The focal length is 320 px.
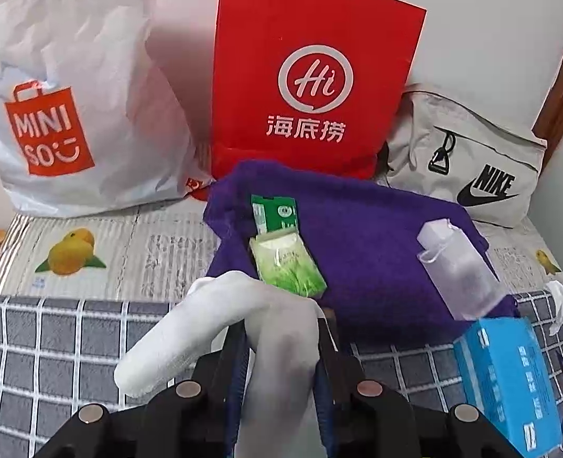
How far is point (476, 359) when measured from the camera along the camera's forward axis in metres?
0.257

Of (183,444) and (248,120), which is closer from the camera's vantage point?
(183,444)

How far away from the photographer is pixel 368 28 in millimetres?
292

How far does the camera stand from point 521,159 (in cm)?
43.0

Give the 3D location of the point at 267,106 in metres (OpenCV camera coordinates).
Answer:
(-0.016, -0.142, 0.353)

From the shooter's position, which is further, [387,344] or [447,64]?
[447,64]

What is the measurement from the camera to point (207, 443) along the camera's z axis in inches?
2.32

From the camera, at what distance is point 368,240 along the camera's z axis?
38.5 cm

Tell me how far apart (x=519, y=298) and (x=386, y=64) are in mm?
355

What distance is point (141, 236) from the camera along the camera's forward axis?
33.5cm

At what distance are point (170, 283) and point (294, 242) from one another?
13.0 centimetres

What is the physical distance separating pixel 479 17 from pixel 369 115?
1.077 ft

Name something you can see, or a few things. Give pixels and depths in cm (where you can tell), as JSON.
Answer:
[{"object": "white sock", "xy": [219, 301], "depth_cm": 10.3}, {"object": "clear pouch", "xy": [455, 265]}, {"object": "white Miniso bag", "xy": [73, 81], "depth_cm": 20.5}, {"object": "purple towel", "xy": [361, 238], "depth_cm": 38.5}, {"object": "red paper bag", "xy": [314, 81], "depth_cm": 33.5}, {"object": "green packet", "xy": [288, 259], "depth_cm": 30.1}]

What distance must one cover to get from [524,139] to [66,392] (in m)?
0.709

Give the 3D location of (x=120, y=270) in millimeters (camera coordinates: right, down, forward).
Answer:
(-165, 41, 299)

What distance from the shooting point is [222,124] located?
1.207 feet

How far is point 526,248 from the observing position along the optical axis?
0.462m

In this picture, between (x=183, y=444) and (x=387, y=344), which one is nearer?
(x=183, y=444)
